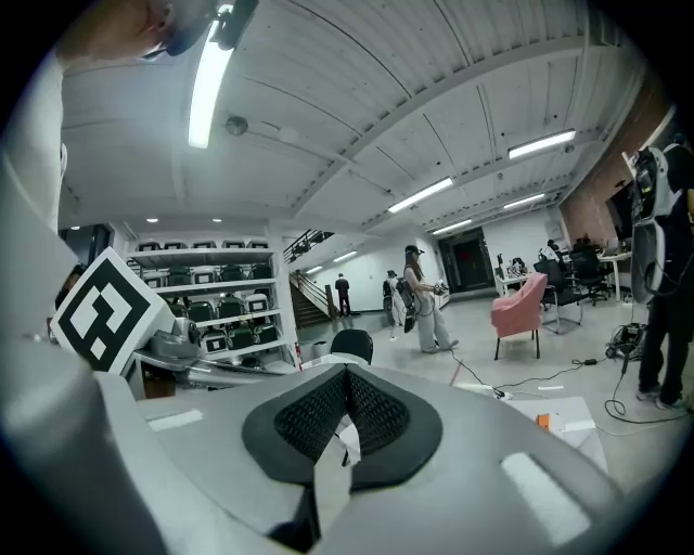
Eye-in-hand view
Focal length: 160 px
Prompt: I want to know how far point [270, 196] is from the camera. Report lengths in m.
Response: Around 2.45 m.

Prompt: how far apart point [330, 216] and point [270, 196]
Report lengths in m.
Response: Looks like 1.44 m.

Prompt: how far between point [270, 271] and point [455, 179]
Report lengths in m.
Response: I get 3.69 m.

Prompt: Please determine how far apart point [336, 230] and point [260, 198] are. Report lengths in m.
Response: Somewhere around 1.81 m.

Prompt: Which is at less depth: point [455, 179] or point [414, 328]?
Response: It looks like point [455, 179] is nearer.

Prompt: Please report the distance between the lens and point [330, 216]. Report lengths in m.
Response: Close to 3.56 m.

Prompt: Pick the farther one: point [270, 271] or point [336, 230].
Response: Point [336, 230] is the more distant one.

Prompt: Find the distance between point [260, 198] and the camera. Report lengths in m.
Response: It's roughly 2.42 m from the lens.

